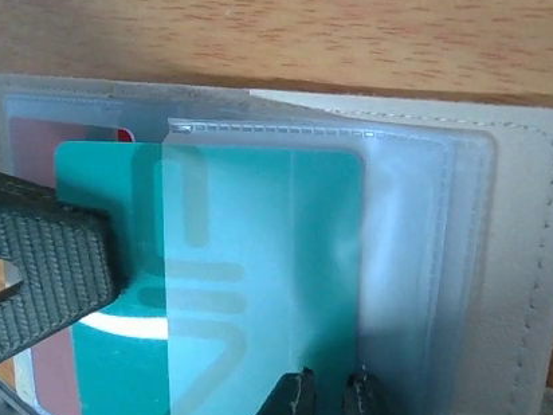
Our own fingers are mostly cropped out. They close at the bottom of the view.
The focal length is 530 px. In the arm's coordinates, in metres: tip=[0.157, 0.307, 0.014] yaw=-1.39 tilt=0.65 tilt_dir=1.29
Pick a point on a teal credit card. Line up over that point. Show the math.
Teal credit card: at (239, 238)
Where the gripper would land: (329, 402)
Gap right in the image ≈ -0.013 m
Gap up in the image ≈ 0.031 m
Image right, in the arm's axes = (cos(yaw), sin(yaw)) = (cos(-1.39), sin(-1.39)) = (0.180, -0.984)
Image up, in the arm's axes = (-sin(yaw), cos(yaw)) = (0.984, 0.180)
Move = gap right * image right + gap up * image up = -0.013 * (0.180, -0.984) + 0.031 * (0.984, 0.180) = (0.028, 0.018) m
New position = tip + move = (0.157, 0.307) + (0.028, 0.018) = (0.185, 0.325) m
Length of the move = sqrt(0.028^2 + 0.018^2) = 0.033 m
Lined up before moving (within 0.02 m)? 0.033 >= 0.02, so no
